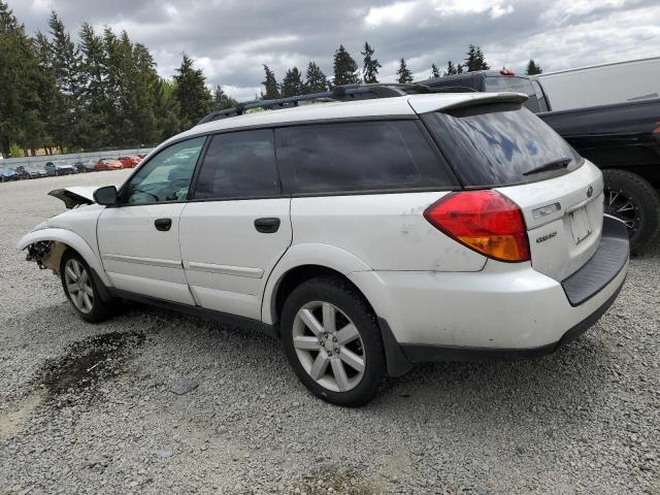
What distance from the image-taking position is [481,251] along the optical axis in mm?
2309

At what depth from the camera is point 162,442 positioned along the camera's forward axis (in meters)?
2.78

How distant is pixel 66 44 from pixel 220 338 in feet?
260

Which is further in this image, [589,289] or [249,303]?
[249,303]

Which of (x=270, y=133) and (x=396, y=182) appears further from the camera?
(x=270, y=133)

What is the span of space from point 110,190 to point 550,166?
10.3 feet

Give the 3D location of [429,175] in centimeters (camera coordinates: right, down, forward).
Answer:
(48, -35, 248)

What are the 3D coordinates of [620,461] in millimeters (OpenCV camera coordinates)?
(1308, 964, 2324)

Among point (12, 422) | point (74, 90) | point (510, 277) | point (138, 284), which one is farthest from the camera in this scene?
point (74, 90)

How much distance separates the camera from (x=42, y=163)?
46.0m

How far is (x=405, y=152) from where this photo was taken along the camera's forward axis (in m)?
2.59

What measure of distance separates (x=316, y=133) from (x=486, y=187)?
1052 mm

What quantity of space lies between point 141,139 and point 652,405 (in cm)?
7734

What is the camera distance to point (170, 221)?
3553mm

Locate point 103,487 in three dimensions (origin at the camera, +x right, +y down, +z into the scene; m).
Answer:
(-1.09, 1.15, 2.47)

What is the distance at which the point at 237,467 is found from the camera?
254 centimetres

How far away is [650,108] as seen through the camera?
4.64 m

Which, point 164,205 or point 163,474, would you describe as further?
point 164,205

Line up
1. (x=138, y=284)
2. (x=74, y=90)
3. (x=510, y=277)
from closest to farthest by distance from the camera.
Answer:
(x=510, y=277) < (x=138, y=284) < (x=74, y=90)

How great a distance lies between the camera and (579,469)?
2299 mm

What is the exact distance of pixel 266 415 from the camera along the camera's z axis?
9.73 ft

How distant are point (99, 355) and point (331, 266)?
2342mm

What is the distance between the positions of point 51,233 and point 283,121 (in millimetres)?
2771
